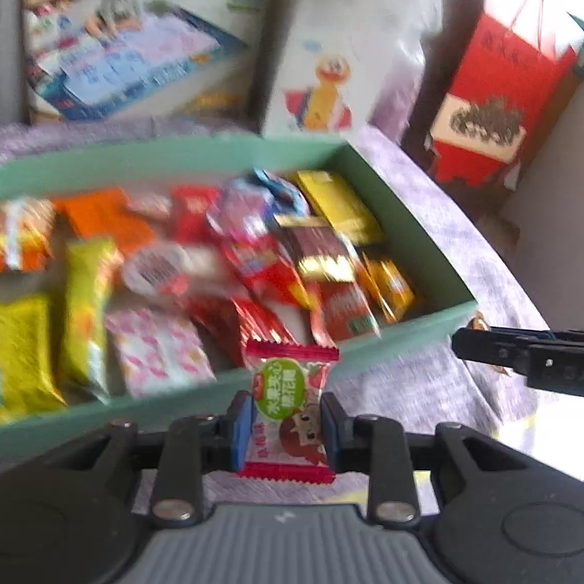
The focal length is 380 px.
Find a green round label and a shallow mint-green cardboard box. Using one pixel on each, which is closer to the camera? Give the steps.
Green round label: at (283, 376), depth ≈ 15.3 cm
Shallow mint-green cardboard box: at (91, 167), depth ≈ 29.1 cm
Compare the depths: 15.3 < 29.1
Closer to the camera: green round label
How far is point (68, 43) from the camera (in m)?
0.311
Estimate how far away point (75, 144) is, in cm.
37.0
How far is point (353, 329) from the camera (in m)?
0.281
